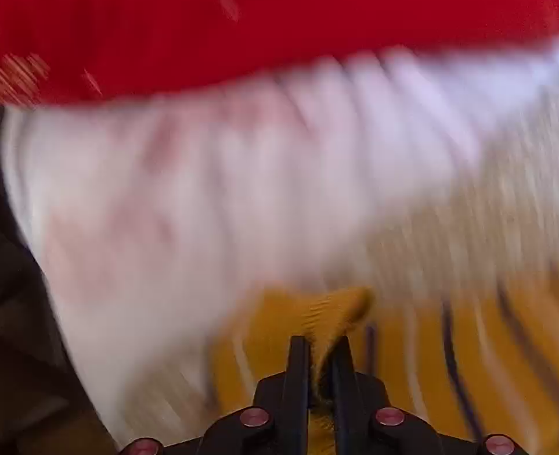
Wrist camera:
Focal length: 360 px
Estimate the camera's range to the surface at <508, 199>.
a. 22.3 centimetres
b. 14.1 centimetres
a
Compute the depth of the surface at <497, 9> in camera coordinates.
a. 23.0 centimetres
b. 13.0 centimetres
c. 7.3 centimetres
a
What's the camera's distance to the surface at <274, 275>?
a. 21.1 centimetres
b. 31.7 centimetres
a
